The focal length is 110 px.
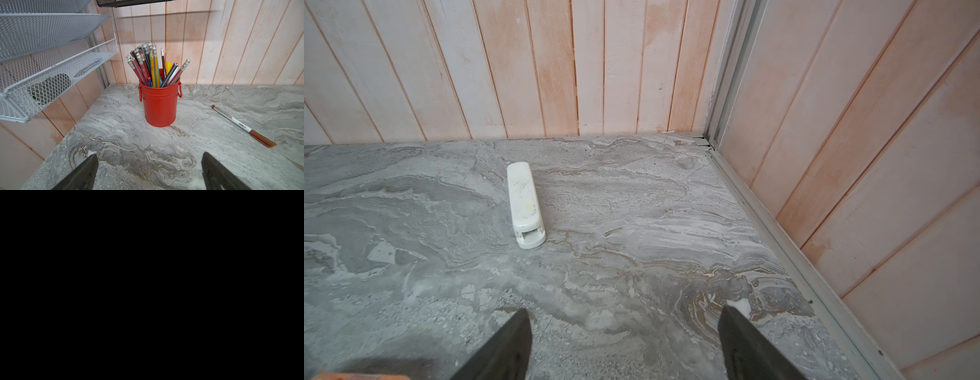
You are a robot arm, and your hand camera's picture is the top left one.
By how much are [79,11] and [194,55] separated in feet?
1.370

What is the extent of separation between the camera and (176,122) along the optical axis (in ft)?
0.942

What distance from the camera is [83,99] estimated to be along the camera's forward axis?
1.341ft

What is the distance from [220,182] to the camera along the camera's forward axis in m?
0.070

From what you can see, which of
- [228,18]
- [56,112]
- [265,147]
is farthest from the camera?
[228,18]

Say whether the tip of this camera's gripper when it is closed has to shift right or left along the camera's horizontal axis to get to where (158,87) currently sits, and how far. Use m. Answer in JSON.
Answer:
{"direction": "right", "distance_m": 0.021}

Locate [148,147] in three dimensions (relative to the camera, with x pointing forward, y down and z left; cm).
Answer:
(24.0, 10.6, 0.2)

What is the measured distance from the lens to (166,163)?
211 mm

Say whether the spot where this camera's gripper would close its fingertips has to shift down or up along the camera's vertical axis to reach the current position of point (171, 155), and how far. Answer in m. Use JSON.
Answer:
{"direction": "down", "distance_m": 0.064}

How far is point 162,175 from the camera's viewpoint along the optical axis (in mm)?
197

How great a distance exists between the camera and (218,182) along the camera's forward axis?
2.85 inches

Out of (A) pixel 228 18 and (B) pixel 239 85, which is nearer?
(A) pixel 228 18

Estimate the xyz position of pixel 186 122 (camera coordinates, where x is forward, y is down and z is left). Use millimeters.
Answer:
(286, 62, -101)

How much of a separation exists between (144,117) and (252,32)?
0.432 meters

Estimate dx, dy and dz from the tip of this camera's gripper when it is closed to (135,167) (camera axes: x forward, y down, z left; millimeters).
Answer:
(116, 80, 27)

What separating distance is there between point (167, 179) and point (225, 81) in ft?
1.392

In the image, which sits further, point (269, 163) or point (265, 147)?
point (265, 147)

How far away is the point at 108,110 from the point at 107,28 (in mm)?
291

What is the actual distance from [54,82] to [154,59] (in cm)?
18.8

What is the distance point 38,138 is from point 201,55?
0.559 m

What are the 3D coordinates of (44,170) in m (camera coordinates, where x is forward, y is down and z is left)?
(0.220, 0.143, 0.218)

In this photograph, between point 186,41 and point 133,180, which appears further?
point 186,41

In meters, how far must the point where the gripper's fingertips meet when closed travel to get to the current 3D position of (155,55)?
0.156

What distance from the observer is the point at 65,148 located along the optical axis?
255 mm

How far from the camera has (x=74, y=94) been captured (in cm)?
37.0

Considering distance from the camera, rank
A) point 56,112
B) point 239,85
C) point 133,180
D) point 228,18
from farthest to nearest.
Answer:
point 239,85 > point 228,18 > point 56,112 > point 133,180

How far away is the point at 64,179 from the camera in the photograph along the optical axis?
67 mm
